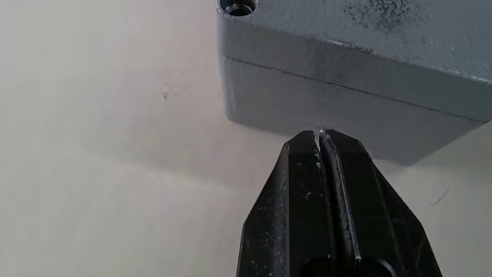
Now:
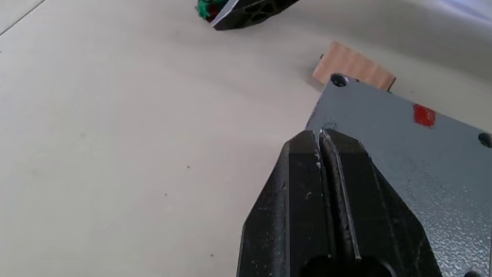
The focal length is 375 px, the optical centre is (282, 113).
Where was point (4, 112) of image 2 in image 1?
out of view
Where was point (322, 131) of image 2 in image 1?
on the gripper
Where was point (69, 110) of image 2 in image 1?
out of view
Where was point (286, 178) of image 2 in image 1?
on the gripper
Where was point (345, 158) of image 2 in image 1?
on the gripper
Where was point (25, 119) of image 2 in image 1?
out of view
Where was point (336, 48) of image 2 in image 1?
out of view
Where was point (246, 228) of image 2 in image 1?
on the gripper
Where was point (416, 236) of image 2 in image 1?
on the gripper
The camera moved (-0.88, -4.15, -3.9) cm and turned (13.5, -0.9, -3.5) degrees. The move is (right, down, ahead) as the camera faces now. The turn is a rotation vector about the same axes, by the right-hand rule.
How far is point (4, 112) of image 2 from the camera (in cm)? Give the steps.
In image 1: out of view, so can't triangulate
Depth by eye ≈ 20.0 cm
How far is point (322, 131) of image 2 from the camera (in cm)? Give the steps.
In image 1: it moves with the camera, so can't triangulate
Depth by eye ≈ 9.2 cm
